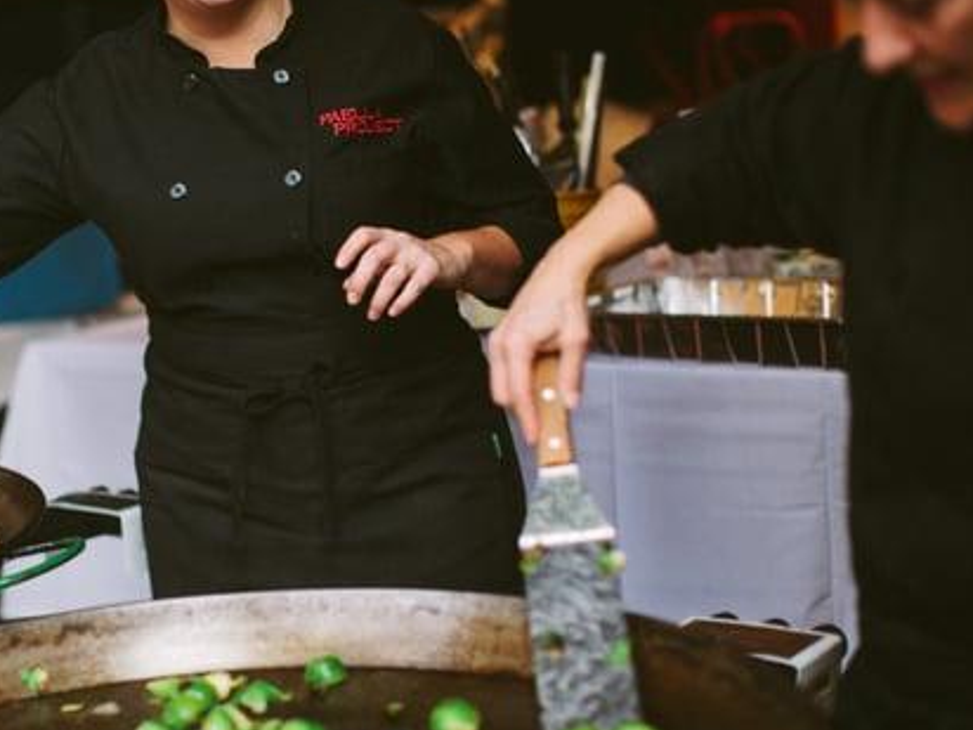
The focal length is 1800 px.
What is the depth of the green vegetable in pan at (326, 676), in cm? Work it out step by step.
Edges: (303, 673), (348, 673)
True span: about 4.9 cm
Span in the image = 348 - 303 = 45 px
Depth = focal length * true span / span in the image = 1800 * 4.9 / 45 = 196.0 cm
